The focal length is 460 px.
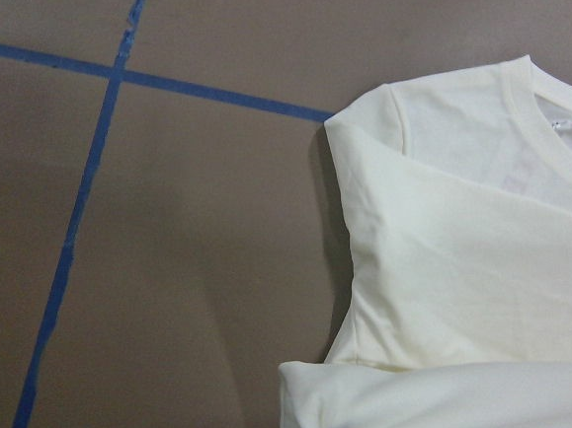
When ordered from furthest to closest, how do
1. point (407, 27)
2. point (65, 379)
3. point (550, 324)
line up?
point (407, 27)
point (550, 324)
point (65, 379)

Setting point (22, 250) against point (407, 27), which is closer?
point (22, 250)

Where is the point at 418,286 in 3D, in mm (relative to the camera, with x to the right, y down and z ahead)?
(101, 56, 351)

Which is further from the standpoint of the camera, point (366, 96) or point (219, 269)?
point (366, 96)

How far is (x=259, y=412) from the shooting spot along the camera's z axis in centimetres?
32.4

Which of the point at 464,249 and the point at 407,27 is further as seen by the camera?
the point at 407,27

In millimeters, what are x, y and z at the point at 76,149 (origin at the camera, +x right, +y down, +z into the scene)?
(-159, -49, 349)

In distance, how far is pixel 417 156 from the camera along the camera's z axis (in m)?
0.37

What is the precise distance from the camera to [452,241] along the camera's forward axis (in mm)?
361

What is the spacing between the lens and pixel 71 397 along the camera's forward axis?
1.035ft

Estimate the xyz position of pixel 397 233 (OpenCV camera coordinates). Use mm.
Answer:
(87, 15, 358)

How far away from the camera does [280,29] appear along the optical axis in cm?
38.4

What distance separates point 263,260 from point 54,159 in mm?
175

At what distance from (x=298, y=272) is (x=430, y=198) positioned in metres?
0.12

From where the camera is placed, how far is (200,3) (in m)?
0.38

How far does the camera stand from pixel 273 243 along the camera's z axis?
0.35m

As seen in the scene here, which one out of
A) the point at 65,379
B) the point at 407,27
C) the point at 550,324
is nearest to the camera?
the point at 65,379

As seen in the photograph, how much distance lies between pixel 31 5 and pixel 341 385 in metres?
0.37

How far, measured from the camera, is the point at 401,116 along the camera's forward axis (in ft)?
1.23

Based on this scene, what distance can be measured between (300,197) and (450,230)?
0.398ft

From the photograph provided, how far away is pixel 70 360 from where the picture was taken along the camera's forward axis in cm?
32.0

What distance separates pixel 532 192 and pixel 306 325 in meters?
0.21

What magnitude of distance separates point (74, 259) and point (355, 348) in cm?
21.5
